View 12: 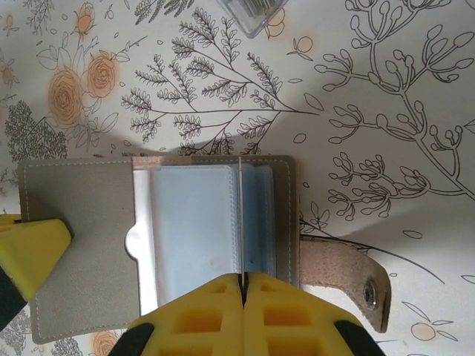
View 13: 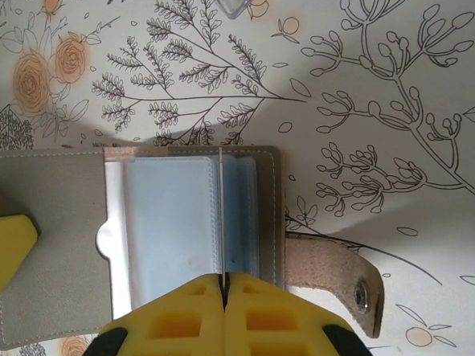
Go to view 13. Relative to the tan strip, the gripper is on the left.
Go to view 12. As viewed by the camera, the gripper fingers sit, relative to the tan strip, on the left.
